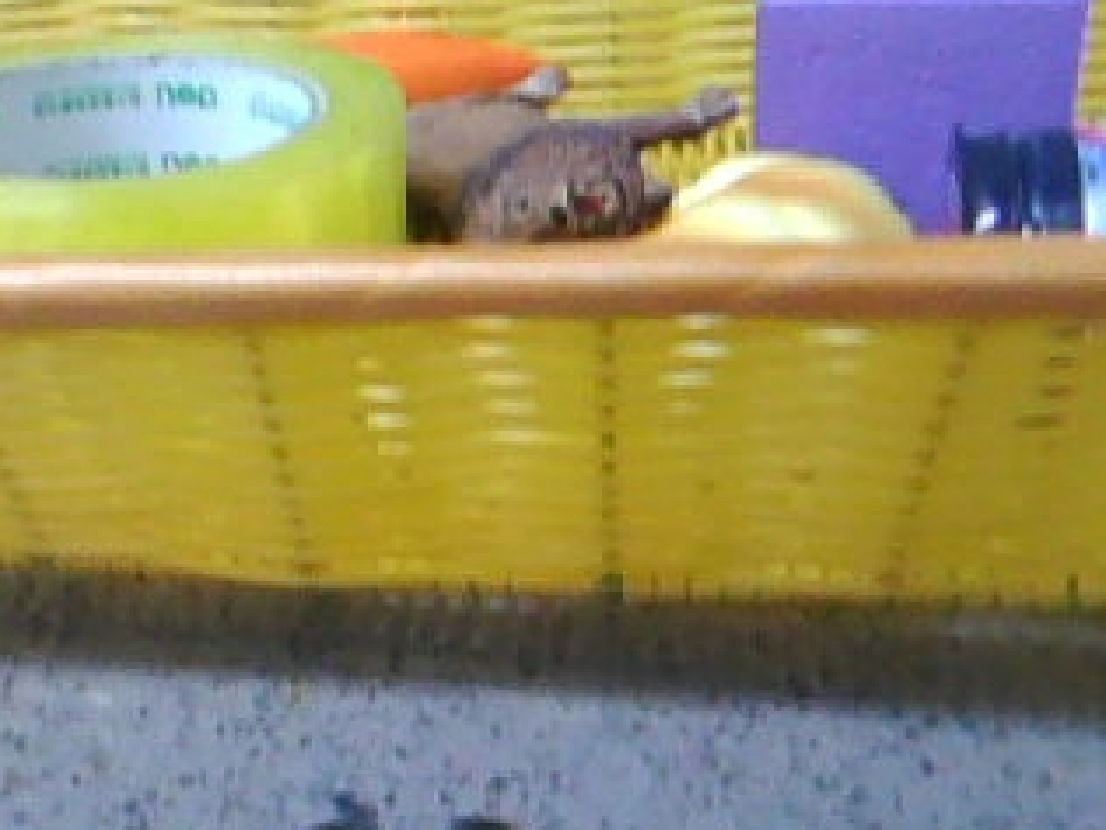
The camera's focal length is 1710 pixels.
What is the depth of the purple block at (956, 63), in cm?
31.3
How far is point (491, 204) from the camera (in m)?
0.338
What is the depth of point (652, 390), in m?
0.220
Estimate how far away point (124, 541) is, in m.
0.266
